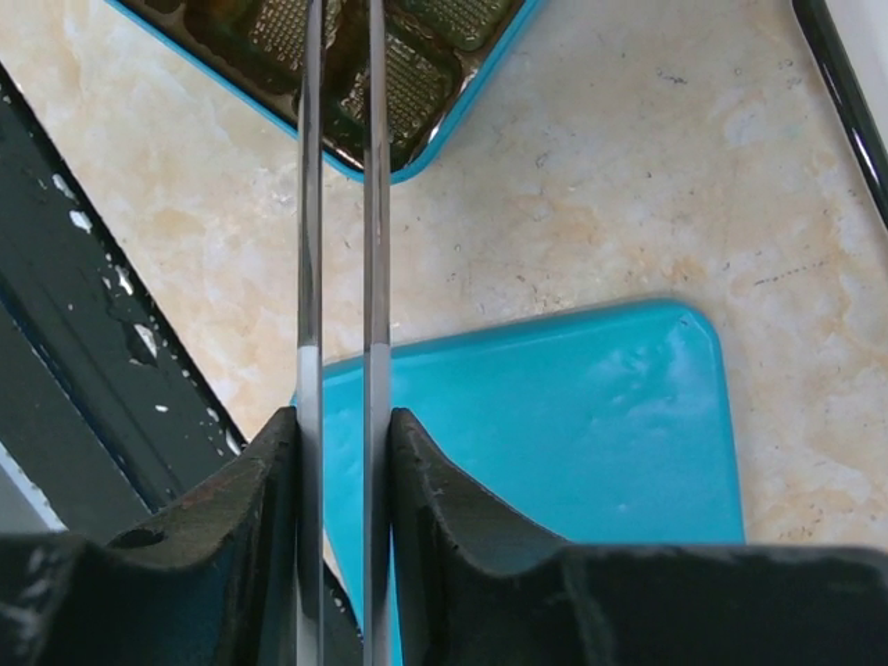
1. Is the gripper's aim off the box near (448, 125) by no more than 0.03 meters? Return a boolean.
False
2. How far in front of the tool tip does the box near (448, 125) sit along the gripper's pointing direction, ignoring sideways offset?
Projected onto the approach axis, the distance from the fingertips to the box near (448, 125) comes to 81 millimeters.
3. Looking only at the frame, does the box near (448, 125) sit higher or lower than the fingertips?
The box near (448, 125) is higher in the frame.
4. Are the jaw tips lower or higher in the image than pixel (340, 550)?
The jaw tips are higher in the image.
